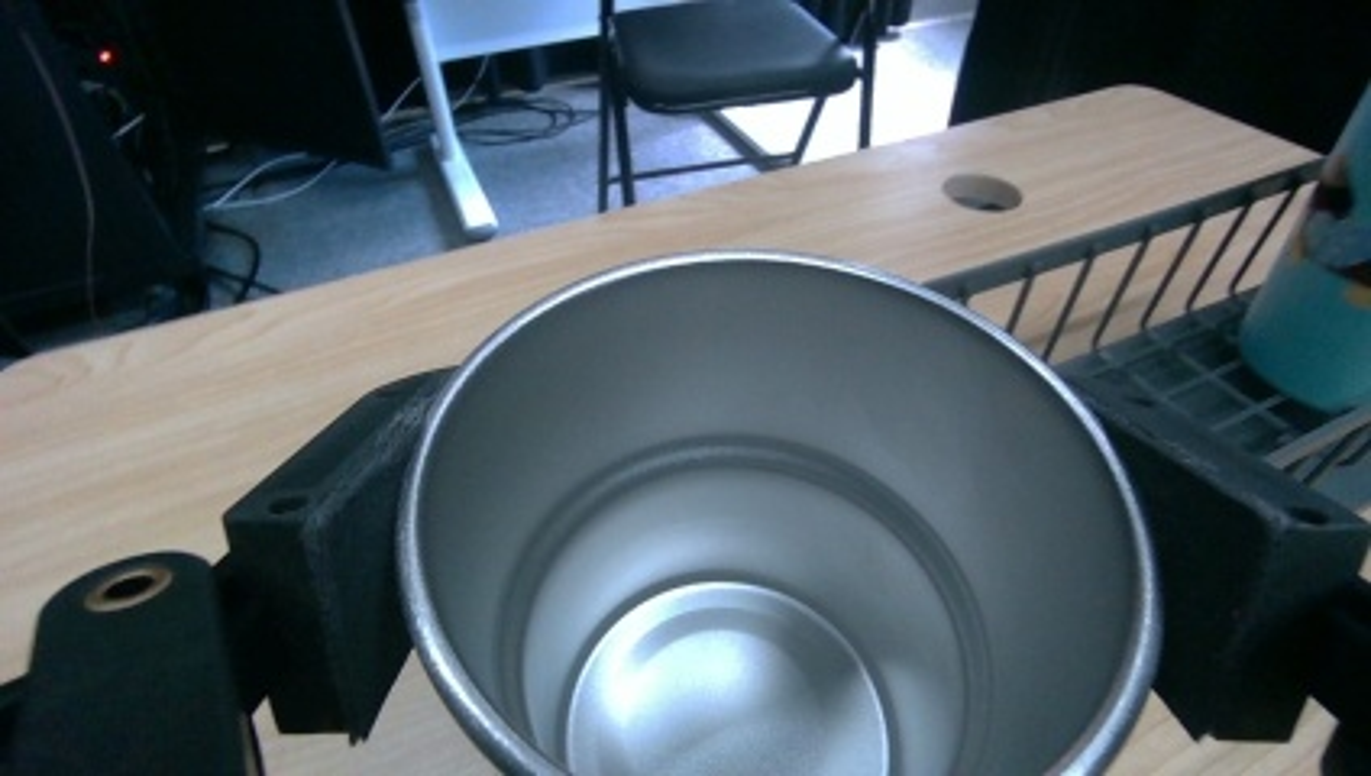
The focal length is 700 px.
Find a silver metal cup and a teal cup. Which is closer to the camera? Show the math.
Silver metal cup: at (777, 535), depth ≈ 11.0 cm
Teal cup: at (1317, 305), depth ≈ 24.0 cm
Depths: 11.0 < 24.0
Closer: silver metal cup
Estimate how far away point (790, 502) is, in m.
0.108
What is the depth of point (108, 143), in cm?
107.1
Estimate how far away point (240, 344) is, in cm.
35.2
